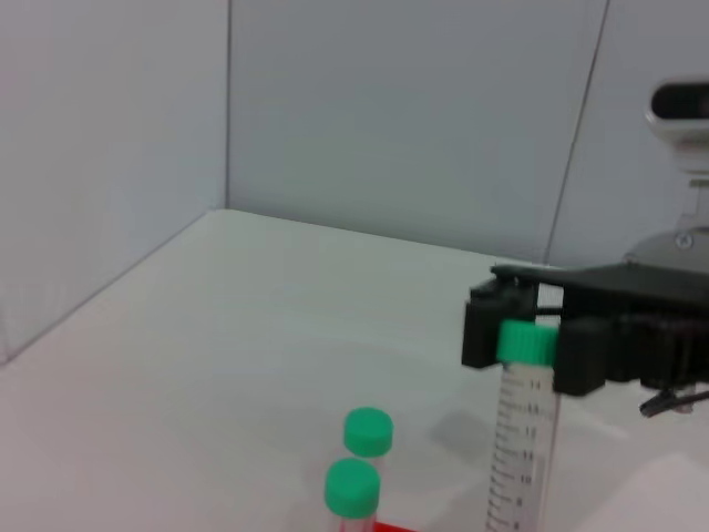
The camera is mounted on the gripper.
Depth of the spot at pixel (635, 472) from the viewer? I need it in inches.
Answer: 18 in.
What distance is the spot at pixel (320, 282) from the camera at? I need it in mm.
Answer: 657 mm.
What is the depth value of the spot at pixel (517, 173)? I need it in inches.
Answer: 29 in.
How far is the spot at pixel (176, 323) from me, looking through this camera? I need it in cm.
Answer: 56 cm.
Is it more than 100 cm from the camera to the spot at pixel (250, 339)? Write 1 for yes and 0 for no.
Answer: 0
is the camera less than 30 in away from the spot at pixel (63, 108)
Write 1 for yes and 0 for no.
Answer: 1
